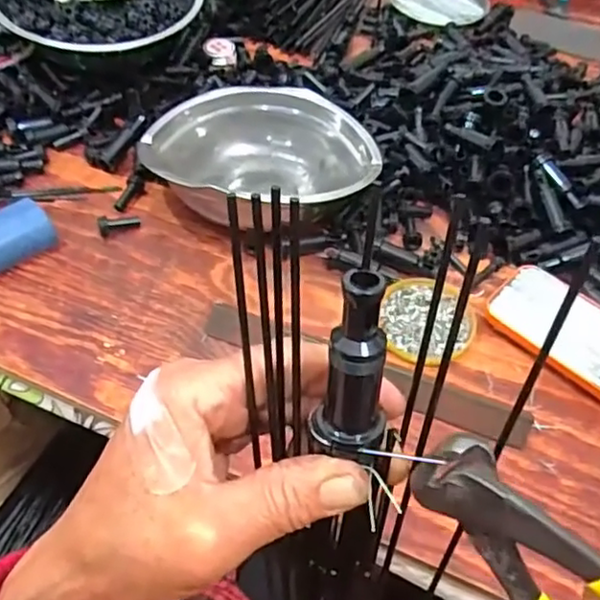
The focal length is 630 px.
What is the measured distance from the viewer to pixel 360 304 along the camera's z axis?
0.188 meters

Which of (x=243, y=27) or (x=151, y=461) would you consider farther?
(x=243, y=27)

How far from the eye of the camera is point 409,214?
2.023ft

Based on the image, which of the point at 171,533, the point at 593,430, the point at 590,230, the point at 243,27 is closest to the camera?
the point at 171,533

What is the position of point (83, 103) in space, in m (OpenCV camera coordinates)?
(-0.233, -0.213, 0.681)

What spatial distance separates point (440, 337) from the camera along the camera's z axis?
0.539 m

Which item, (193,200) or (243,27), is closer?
(193,200)

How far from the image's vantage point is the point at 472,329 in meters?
0.542

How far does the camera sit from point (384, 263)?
22.67 inches

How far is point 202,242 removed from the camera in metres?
0.601

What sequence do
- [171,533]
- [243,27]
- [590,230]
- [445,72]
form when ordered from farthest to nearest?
[243,27] → [445,72] → [590,230] → [171,533]

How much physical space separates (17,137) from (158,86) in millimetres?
167

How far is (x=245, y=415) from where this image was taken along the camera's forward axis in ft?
0.752

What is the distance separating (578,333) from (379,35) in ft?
1.610

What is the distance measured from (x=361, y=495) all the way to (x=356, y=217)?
41.9 cm

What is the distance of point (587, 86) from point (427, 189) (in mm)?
298

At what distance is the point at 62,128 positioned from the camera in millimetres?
670

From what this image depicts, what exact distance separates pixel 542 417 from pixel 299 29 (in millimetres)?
574

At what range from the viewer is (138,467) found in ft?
0.710

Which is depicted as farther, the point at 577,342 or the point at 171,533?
the point at 577,342

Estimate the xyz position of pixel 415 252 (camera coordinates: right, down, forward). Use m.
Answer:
(0.108, -0.044, 0.590)

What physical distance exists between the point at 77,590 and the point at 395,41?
761 millimetres

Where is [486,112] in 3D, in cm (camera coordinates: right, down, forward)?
(19.9, -20.0, 67.3)
